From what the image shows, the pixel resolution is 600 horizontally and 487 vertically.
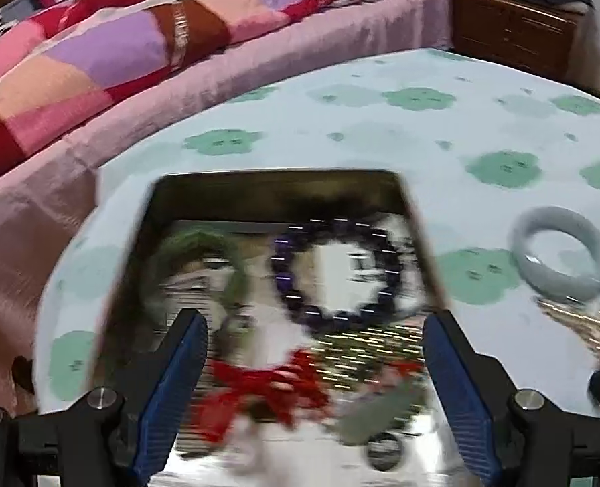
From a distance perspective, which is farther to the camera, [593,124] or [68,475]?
[593,124]

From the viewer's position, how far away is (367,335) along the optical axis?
0.20 meters

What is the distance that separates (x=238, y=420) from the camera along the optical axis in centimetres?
17.4

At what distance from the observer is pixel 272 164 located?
0.31 metres

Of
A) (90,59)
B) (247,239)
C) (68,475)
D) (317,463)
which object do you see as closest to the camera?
(68,475)

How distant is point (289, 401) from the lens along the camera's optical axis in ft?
0.56

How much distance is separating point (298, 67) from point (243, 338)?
2.976 ft

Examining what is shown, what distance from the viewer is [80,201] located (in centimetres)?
69.0

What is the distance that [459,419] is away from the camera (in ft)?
0.28

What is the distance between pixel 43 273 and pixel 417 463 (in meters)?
0.76

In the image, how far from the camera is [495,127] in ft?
1.08

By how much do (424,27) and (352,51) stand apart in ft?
1.44

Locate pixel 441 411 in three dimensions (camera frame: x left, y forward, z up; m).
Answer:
(-0.064, 0.171, -0.079)

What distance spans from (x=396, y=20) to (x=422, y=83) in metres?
0.98

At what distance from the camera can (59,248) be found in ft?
2.27

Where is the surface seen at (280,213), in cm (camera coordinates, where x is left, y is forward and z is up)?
(1.2, 25.6, 1.9)

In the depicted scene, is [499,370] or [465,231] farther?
[465,231]
